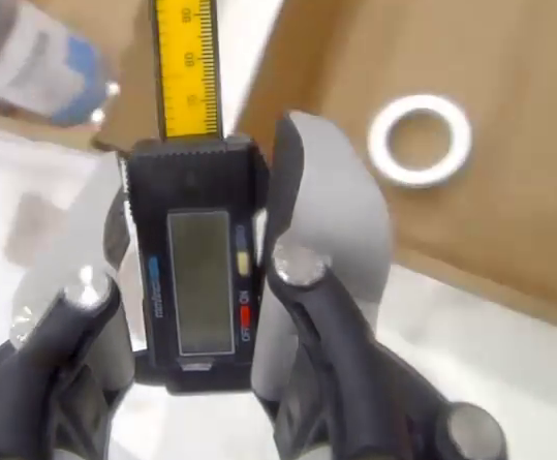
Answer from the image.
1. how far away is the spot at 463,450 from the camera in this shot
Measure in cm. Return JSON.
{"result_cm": 7.5}
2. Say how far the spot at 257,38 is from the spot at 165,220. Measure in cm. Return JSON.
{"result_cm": 26.0}
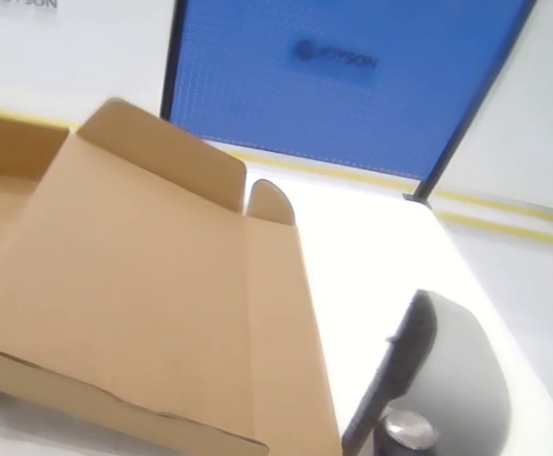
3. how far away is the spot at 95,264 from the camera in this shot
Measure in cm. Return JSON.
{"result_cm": 31.8}
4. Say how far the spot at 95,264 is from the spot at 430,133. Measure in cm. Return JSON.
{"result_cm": 256.2}
